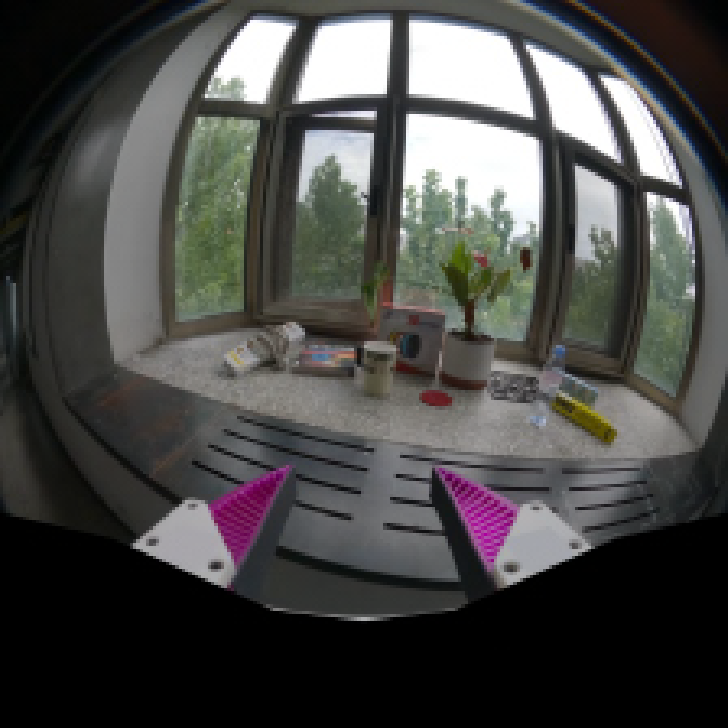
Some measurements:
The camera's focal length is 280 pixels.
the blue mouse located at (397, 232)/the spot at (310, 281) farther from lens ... Blue mouse not visible
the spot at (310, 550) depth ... 31.9 centimetres
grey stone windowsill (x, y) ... (229, 391)
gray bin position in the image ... No gray bin in view
